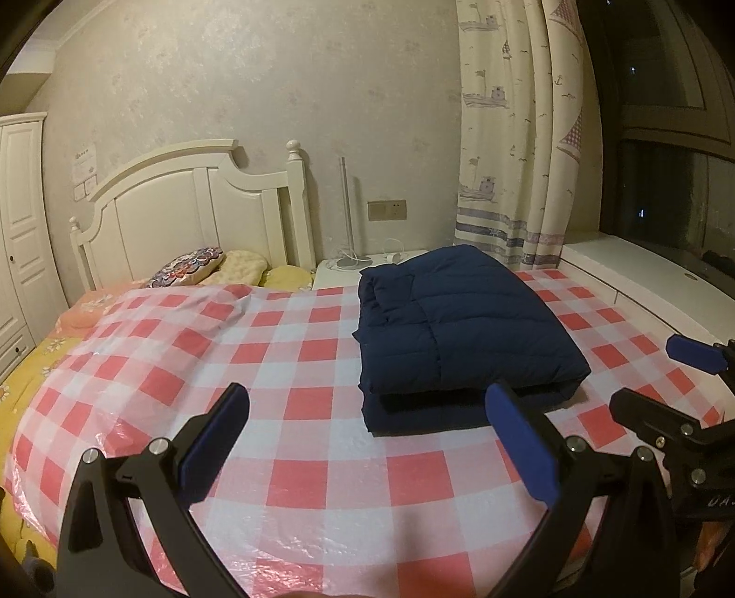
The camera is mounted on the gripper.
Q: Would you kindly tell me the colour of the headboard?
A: The headboard is white or cream.
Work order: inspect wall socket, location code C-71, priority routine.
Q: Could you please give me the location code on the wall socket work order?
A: The location code is C-71.
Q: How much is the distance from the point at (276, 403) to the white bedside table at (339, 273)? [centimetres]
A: 82
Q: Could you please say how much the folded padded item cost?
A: Sorry, I can't tell from the photo.
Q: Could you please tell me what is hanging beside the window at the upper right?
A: It is a curtain printed with boats.
